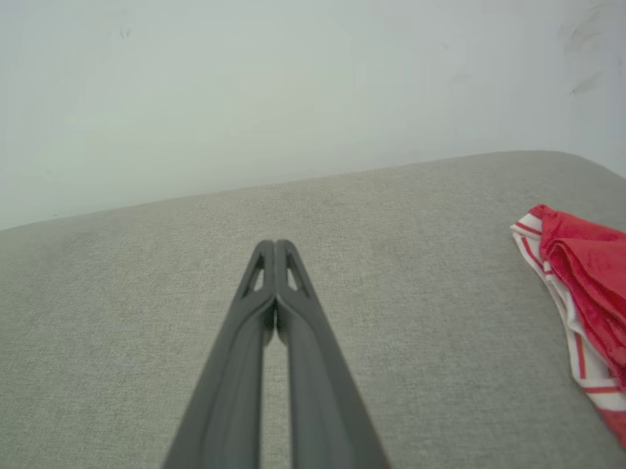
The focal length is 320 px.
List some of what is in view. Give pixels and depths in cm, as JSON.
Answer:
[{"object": "garment", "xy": [611, 312], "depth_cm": 20.7}]

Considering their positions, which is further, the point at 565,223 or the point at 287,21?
the point at 287,21

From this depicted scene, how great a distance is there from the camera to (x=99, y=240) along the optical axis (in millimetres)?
417

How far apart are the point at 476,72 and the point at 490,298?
444mm

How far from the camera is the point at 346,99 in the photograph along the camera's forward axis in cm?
56.8

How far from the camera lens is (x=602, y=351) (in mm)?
206

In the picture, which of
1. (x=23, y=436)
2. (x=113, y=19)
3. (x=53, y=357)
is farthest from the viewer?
(x=113, y=19)

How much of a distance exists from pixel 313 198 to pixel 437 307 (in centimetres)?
21.7

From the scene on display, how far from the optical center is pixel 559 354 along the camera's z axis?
0.225 meters

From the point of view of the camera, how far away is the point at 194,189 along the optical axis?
666mm

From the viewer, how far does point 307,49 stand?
52.0cm

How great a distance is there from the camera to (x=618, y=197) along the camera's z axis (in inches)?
14.14

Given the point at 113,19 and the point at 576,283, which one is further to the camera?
the point at 113,19

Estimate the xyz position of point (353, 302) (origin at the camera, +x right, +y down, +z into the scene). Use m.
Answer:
(0.032, 0.056, 0.271)

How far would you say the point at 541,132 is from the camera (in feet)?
1.989

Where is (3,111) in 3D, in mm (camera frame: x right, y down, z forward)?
(-635, -255, 564)

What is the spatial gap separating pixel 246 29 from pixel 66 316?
48.7 centimetres

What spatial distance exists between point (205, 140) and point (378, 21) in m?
0.358
